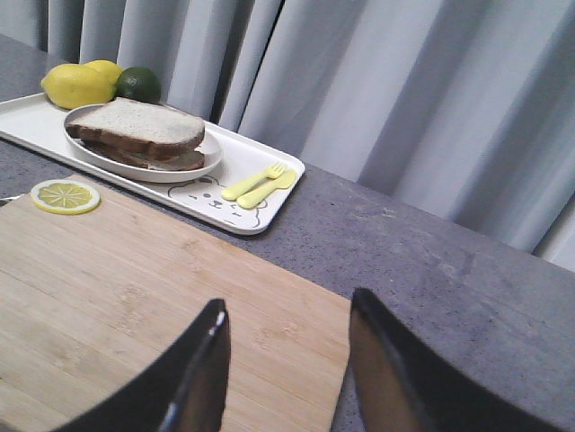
(1) Mirror this picture across its vertical midline: is the sandwich now left or right of centre?
Solution: right
(2) To put the sandwich dead centre, is aiming the camera a bit more to the left the correct fix?
Solution: yes
